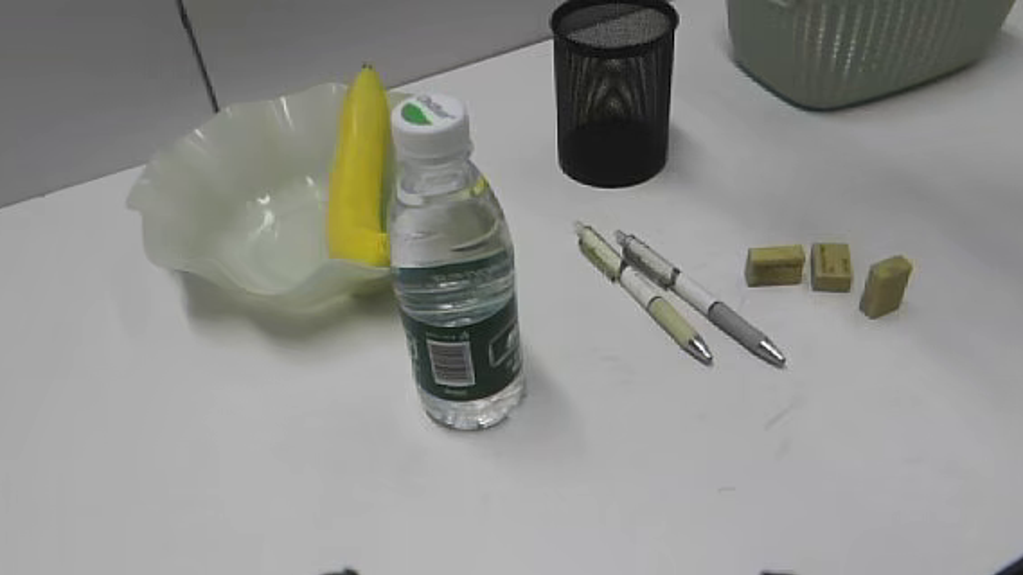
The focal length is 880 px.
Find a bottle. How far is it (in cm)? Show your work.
Location: (452, 250)
Edges: (393, 267), (513, 256)
Size in the image = sqrt((513 - 393)^2 + (267 - 256)^2) = 121 px
Physical size: about 5.5 cm
Depth = focal length * physical size / size in the image = 880 * 5.5 / 121 = 40.0 cm
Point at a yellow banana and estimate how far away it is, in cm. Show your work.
Location: (356, 238)
Edges: (334, 164), (384, 165)
Size in the image = sqrt((384 - 334)^2 + (165 - 164)^2) = 50 px
Physical size: about 3.2 cm
Depth = focal length * physical size / size in the image = 880 * 3.2 / 50 = 56.3 cm
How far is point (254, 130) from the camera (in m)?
0.611
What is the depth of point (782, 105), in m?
0.675
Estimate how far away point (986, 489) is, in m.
0.426
